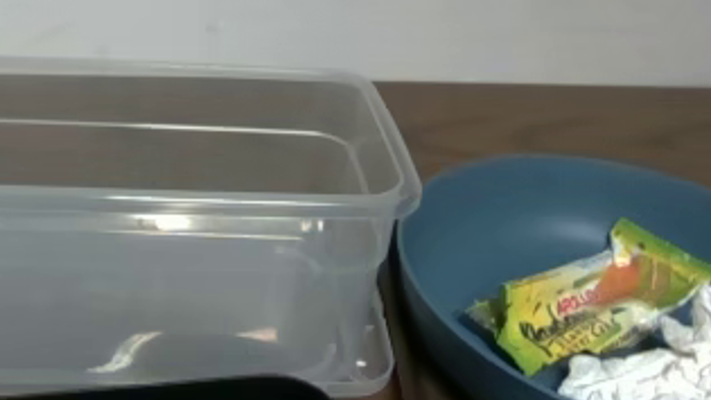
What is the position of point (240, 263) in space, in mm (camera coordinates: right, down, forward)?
(-44, 24, 271)

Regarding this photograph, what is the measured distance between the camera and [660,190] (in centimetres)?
42.6

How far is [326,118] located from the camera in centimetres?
37.4

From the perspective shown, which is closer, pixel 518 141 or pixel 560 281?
pixel 560 281

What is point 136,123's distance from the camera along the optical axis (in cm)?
36.6

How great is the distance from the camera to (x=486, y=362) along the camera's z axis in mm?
290

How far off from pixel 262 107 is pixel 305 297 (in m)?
0.121

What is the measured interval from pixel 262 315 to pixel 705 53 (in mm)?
538

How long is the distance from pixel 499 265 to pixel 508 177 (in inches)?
1.99

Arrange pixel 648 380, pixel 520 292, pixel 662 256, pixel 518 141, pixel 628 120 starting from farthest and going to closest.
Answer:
pixel 628 120 → pixel 518 141 → pixel 662 256 → pixel 520 292 → pixel 648 380

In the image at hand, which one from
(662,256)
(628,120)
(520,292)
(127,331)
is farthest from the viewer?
(628,120)

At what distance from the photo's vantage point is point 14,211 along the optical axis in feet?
0.810

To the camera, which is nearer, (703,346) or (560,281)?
(703,346)

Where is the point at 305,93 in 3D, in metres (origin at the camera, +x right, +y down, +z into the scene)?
(-0.026, -0.053, 0.369)

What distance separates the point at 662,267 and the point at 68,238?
300mm

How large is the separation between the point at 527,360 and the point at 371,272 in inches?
3.88

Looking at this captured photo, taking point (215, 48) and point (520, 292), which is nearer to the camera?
point (520, 292)

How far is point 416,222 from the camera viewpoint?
376 millimetres

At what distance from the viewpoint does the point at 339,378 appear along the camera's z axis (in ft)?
1.054

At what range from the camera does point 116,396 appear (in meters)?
0.253

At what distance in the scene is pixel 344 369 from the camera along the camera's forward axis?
0.319 meters

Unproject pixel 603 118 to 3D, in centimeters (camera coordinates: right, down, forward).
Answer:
(19.2, -6.4, 61.9)

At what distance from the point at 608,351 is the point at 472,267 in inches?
3.01
